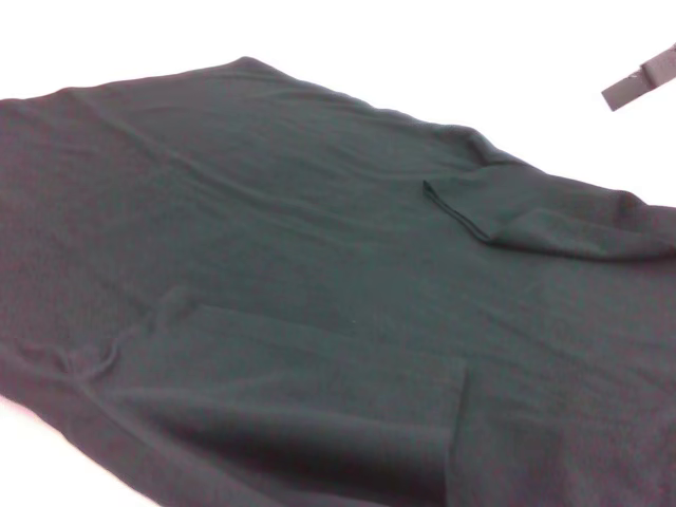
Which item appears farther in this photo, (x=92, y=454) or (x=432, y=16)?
(x=432, y=16)

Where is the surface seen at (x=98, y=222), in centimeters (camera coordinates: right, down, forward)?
(-16.0, -2.4, 44.7)

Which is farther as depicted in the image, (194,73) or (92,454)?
(194,73)

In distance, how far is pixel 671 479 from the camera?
0.921 feet

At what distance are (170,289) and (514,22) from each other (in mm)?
798

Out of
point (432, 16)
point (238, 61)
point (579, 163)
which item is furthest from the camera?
point (432, 16)

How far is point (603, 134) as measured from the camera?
2.202 ft

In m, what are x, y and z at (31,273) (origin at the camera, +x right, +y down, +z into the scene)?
(-0.183, 0.010, 0.397)

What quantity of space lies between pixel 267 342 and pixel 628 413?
18.4 centimetres

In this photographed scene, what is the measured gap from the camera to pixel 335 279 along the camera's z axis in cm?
40.6

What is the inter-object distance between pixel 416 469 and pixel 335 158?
337 mm

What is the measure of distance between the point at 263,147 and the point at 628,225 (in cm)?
30.2

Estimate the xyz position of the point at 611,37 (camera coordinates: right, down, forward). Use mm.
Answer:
(390, -306, 905)

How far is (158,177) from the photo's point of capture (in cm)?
50.5

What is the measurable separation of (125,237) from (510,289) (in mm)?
255

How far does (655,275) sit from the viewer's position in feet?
1.41

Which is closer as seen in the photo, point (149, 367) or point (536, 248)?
point (149, 367)

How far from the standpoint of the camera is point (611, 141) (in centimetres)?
65.6

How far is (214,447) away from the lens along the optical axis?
0.941ft

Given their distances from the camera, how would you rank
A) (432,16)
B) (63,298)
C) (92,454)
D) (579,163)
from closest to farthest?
(92,454), (63,298), (579,163), (432,16)

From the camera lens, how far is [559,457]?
289 millimetres

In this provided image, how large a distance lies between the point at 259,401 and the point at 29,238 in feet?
0.72

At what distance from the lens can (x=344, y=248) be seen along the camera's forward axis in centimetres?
43.8
